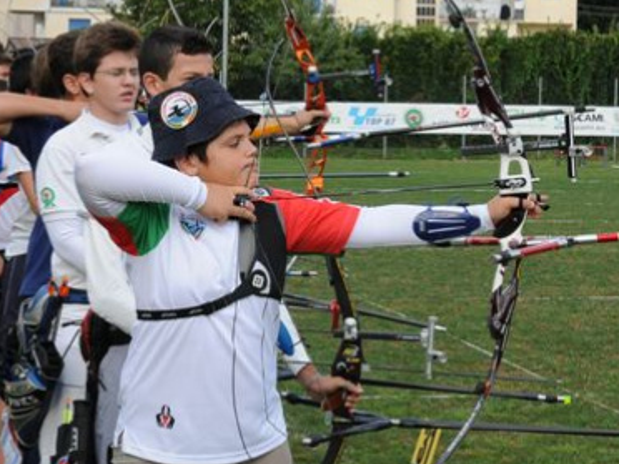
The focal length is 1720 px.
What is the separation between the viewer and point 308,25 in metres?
49.2

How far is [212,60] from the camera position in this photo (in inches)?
217

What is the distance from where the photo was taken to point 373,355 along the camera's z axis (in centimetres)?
1094

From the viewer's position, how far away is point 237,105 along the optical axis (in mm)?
4188

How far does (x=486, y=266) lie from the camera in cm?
1746

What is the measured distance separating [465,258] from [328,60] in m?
33.7

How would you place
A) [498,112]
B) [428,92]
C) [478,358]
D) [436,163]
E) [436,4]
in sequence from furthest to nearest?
[436,4]
[428,92]
[436,163]
[478,358]
[498,112]

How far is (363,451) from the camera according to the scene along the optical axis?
8.16 meters

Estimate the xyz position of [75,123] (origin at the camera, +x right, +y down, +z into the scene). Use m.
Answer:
(-0.74, -0.34, 5.47)

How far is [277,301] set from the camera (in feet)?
13.8

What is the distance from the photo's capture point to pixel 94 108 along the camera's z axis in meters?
5.46

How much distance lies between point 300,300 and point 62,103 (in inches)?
91.4

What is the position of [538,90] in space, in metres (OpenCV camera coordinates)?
(7.28, -4.50, 54.59)

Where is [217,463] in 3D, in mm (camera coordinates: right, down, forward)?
(-217, 545, 4091)

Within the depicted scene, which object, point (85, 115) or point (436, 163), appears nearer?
point (85, 115)

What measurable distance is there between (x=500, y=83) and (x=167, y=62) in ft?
164

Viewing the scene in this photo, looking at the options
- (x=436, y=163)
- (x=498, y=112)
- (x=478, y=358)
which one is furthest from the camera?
(x=436, y=163)

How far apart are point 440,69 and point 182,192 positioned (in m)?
49.8

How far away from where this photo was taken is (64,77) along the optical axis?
224 inches

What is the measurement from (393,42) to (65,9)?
2159 centimetres

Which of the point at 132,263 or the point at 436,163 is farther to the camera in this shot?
the point at 436,163

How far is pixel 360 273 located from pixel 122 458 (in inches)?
493
